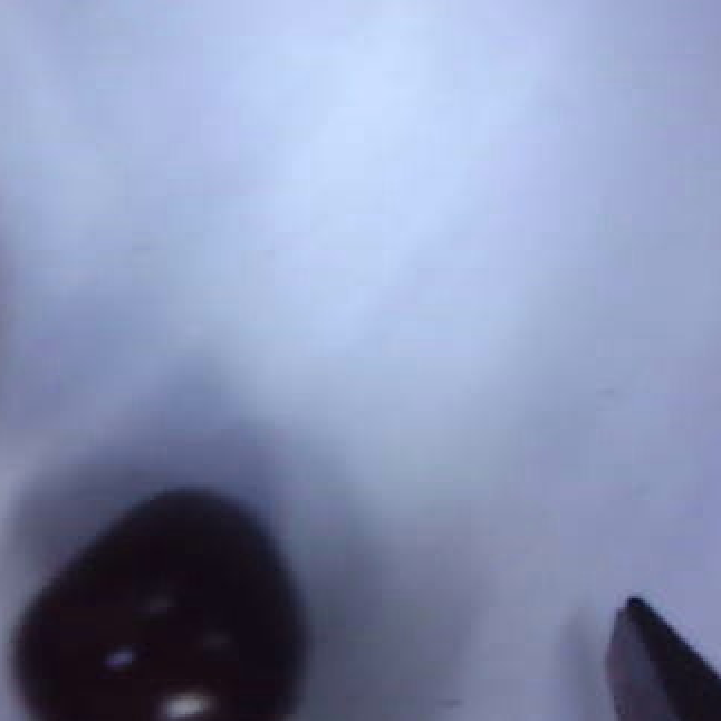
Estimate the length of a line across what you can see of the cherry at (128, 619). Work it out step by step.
Real span: about 2.9 cm
Edge pixels: (23, 619), (302, 619)
Span in pixels = 302 - 23 = 279 px
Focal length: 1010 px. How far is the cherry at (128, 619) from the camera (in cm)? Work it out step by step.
Depth = focal length * real span / span in pixels = 1010 * 2.9 / 279 = 10.5 cm
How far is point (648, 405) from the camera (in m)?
0.12
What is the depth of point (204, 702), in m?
0.10
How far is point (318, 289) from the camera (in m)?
0.12
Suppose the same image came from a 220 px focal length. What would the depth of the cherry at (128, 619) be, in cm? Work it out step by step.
Depth = focal length * real span / span in pixels = 220 * 2.9 / 279 = 2.3 cm
